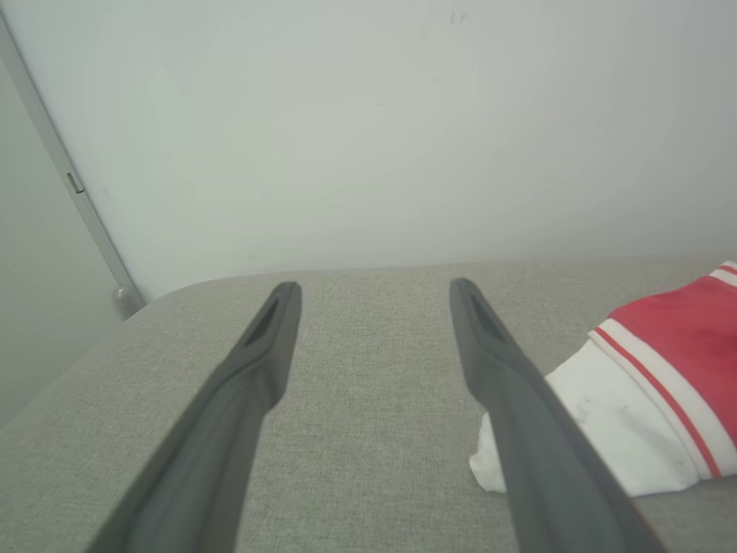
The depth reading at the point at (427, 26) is 45.4 centimetres.
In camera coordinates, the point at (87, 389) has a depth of 33.1 centimetres.
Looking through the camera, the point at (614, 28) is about 41.2 centimetres away.
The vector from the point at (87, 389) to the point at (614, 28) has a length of 67.3 centimetres.
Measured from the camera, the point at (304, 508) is 20.2 centimetres away.
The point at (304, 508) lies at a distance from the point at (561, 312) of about 23.9 centimetres.
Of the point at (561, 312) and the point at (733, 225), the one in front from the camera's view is the point at (561, 312).
